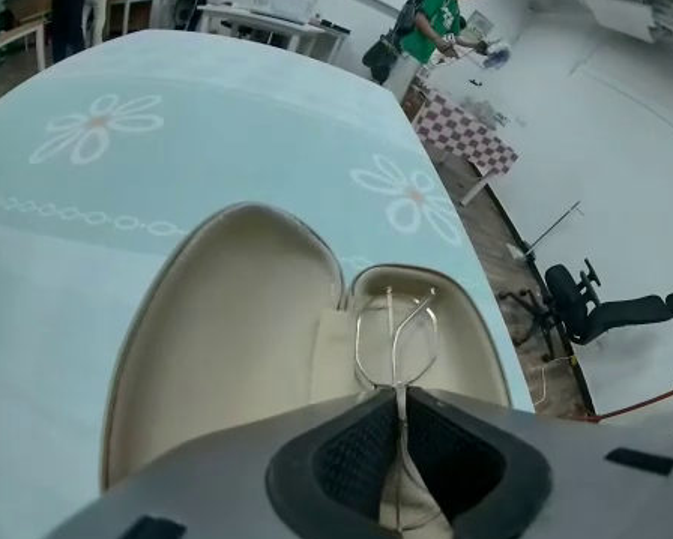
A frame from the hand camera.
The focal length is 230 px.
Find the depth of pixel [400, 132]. approximately 37 centimetres
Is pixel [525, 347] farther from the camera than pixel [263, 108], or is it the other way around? pixel [525, 347]
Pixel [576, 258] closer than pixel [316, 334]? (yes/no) no
